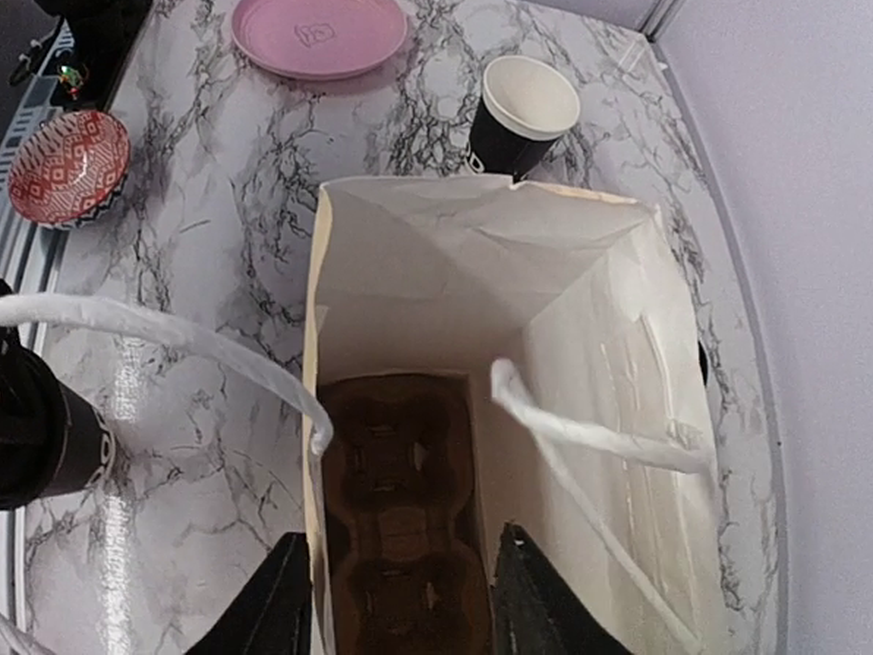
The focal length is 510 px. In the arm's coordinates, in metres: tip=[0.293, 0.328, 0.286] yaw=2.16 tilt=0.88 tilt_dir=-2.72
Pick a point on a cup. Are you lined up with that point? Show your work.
Cup: pixel (529, 106)
Where the gripper would land if lowered straight down: (331, 522)
Error right in the image ≈ 0.143 m
Error up in the image ≈ 0.310 m
Image right, in the arm's axes = (cos(yaw), sin(yaw)) = (cos(2.16), sin(2.16)) = (-0.556, 0.831)
Image up, in the arm's axes = (-sin(yaw), cos(yaw)) = (-0.831, -0.556)
Move = error right × image right + error up × image up = 0.143 × (-0.556, 0.831) + 0.310 × (-0.831, -0.556) = (-0.337, -0.054) m
New position = tip + move = (0.293, 0.328) + (-0.337, -0.054) = (-0.044, 0.274) m
Length of the move = √((-0.337)² + (-0.054)²) = 0.341 m
Lined up (within 0.02 m)? 0.341 ≥ 0.02, so no
